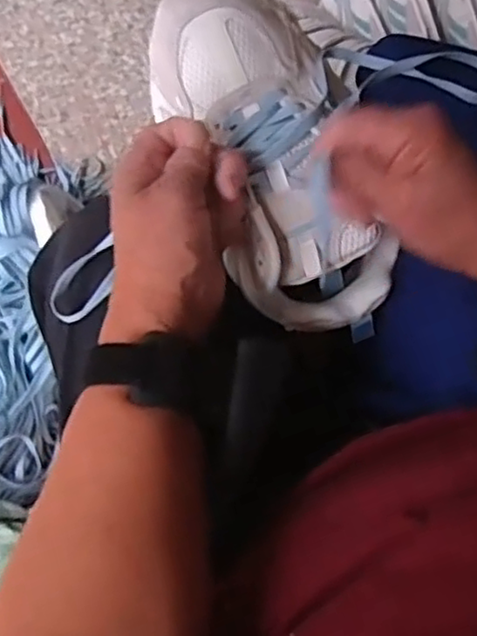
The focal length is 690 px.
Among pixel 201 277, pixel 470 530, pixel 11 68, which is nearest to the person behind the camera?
pixel 470 530

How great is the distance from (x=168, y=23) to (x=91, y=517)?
11.07 inches

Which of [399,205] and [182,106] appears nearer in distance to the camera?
[399,205]

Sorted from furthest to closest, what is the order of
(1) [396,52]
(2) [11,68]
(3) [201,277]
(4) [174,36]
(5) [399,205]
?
(2) [11,68], (1) [396,52], (4) [174,36], (3) [201,277], (5) [399,205]

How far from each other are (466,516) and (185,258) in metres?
0.177

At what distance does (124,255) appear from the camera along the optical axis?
1.174ft

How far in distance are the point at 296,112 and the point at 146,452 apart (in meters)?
0.220

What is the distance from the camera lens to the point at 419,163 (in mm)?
310

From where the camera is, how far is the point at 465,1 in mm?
788

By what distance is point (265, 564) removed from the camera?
0.340 meters

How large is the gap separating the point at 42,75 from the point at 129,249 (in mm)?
713

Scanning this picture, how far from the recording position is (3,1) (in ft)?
3.246

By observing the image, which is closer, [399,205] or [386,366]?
[399,205]

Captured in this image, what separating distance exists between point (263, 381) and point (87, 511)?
109mm

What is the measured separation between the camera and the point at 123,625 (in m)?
0.288

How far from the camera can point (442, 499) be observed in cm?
30.9

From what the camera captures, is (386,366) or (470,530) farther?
(386,366)

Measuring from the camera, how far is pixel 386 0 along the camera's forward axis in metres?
0.806

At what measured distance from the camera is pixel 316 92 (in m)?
0.425

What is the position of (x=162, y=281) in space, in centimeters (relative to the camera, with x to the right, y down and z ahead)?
(-3.7, -1.9, 34.6)

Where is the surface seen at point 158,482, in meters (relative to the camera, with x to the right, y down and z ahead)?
(-0.035, 0.072, 0.318)

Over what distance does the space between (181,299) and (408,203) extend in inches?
4.80

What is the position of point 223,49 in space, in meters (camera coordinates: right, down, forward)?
(-0.009, -0.162, 0.403)
